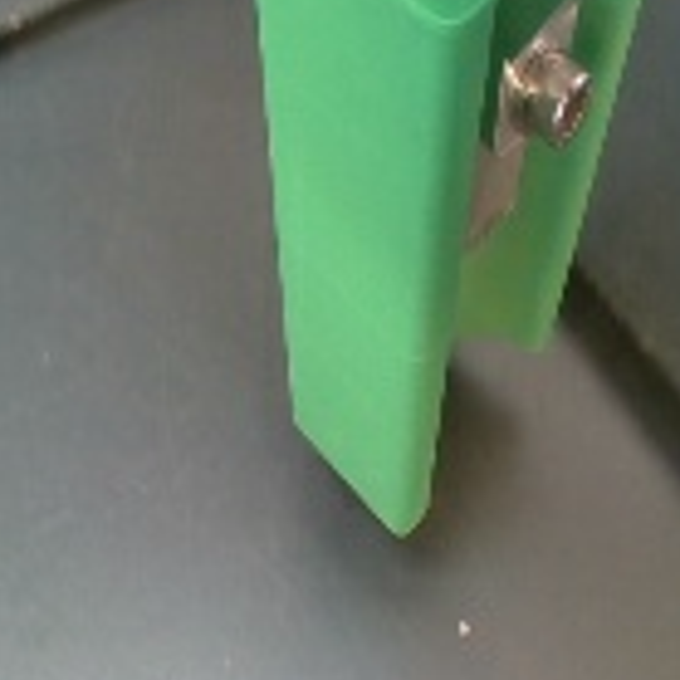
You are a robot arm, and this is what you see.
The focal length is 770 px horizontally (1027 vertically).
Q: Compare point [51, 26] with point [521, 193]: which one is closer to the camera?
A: point [521, 193]
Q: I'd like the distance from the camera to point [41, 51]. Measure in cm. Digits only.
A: 27
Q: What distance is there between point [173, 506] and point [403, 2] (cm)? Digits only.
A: 12
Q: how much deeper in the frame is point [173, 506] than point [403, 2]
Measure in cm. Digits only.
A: 9
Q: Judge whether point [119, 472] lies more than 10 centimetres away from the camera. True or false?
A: true
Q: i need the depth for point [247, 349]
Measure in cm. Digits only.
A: 21
